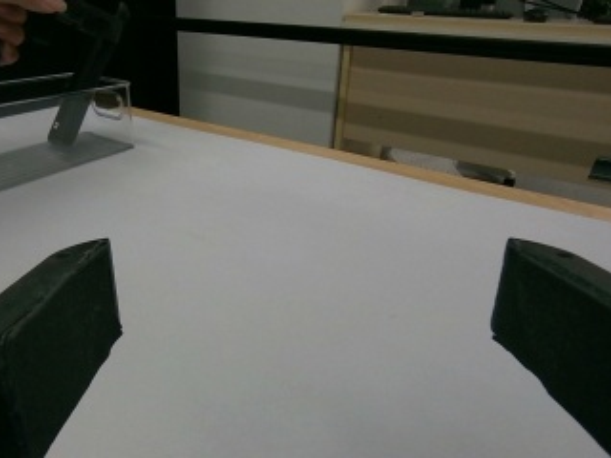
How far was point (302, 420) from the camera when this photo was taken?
182 millimetres

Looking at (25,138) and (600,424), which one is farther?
(25,138)

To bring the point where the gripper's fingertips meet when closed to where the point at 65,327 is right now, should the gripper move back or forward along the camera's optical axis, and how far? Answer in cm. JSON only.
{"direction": "back", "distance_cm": 4.2}

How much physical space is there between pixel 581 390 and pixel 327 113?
1.555 meters

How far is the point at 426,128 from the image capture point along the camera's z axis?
147.8 centimetres

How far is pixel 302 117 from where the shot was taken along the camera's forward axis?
63.69 inches

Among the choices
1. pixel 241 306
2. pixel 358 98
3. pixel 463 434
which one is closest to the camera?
pixel 463 434

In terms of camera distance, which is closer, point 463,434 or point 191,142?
point 463,434

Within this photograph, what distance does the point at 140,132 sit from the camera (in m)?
0.529

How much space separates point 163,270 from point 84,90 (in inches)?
9.58

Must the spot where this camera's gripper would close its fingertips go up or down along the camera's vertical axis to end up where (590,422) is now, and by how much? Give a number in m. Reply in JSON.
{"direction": "down", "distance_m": 0.026}

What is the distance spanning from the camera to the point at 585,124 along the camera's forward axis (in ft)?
4.158

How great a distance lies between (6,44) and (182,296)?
11.59 inches

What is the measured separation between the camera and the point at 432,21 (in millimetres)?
1318

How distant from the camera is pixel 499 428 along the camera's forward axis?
189mm

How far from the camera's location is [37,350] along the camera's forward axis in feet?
0.203

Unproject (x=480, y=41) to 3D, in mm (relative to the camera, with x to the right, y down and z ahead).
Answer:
(402, -435, 995)

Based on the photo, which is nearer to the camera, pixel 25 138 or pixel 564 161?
pixel 25 138

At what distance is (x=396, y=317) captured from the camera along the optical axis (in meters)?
0.247

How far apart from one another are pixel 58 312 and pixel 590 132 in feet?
4.945

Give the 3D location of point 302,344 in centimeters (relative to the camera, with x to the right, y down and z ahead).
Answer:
(-0.2, 6.2, 22.2)

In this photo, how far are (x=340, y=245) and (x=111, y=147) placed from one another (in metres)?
0.294

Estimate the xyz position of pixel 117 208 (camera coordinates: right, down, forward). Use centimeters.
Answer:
(-16.0, -1.7, 33.9)

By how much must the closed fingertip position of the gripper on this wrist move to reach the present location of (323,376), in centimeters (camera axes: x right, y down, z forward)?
(1.0, 6.4, 9.2)

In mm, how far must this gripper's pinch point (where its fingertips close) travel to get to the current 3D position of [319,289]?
156

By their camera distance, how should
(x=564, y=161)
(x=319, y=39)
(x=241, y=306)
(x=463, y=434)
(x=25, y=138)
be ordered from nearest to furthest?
(x=463, y=434) → (x=241, y=306) → (x=25, y=138) → (x=319, y=39) → (x=564, y=161)

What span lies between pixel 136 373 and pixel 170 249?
0.114 meters
